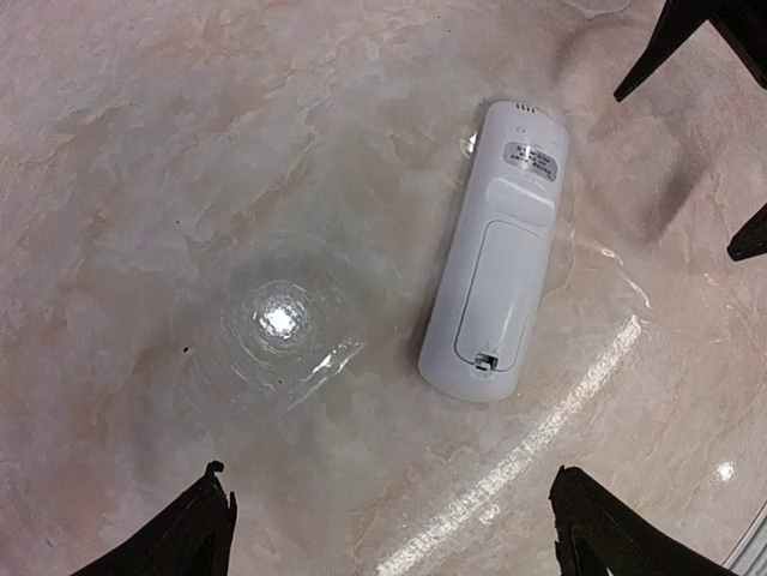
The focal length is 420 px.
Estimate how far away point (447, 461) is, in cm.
18.4
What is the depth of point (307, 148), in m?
0.194
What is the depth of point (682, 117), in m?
0.219
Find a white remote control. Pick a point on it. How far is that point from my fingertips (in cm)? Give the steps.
Where the fingertips would meet: pixel (390, 498), depth ≈ 9.4 cm
White remote control: pixel (483, 317), depth ≈ 16.9 cm
Forward = object depth − fingertip depth = 16.9 − 9.4 = 7.5 cm
Right of the fingertips ≈ 3.9 cm
Down from the fingertips ≈ -3.9 cm
Distance = √(forward² + right² + down²) = √(7.5² + 3.9² + (-3.9)²) = 9.3 cm
